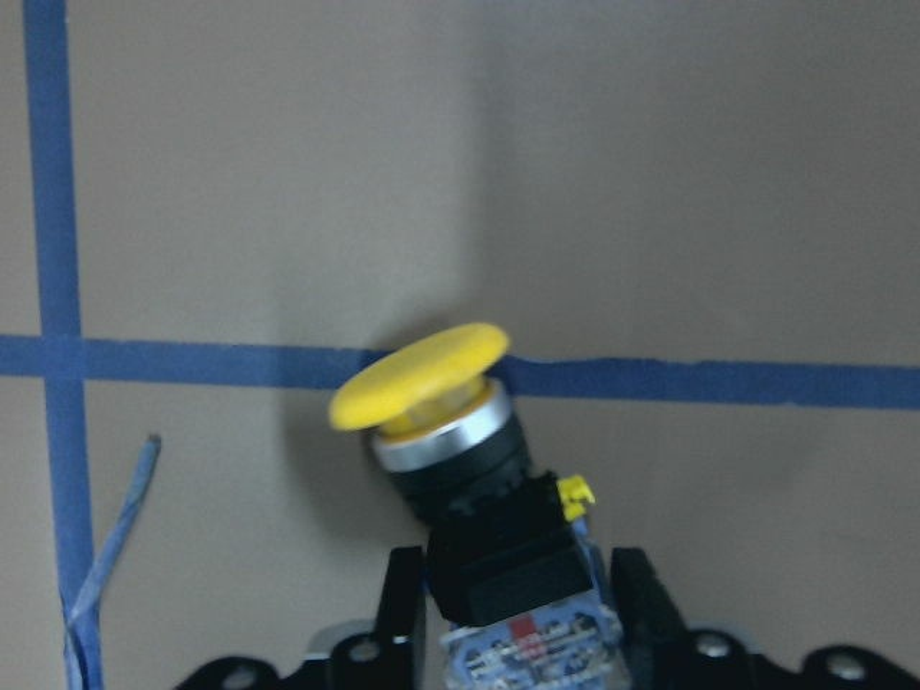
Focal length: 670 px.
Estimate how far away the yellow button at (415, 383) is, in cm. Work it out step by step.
Actual size ≈ 3.8 cm
Edge pixels: (331, 423), (507, 342)
Size in the image = √((507 − 331)² + (423 − 342)²) = 194 px
Depth = focal length × actual size ÷ size in the image = 670 × 3.8 ÷ 194 = 13.1 cm
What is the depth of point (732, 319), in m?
0.149
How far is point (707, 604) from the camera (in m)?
0.160
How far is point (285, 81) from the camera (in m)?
0.146
